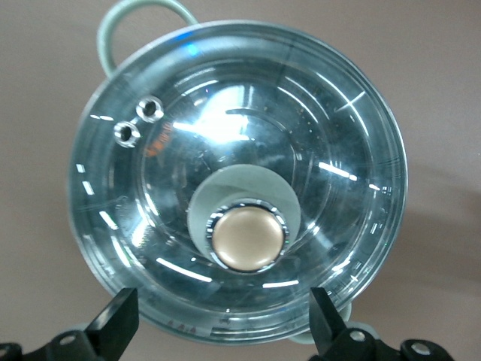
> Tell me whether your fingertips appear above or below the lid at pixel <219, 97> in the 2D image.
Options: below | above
below
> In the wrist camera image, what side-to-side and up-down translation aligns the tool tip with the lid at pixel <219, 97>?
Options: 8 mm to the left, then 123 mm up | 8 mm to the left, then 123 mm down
8 mm to the left, then 123 mm up
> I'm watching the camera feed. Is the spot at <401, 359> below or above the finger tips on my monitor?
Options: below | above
below
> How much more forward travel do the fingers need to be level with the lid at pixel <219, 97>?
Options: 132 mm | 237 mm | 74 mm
74 mm
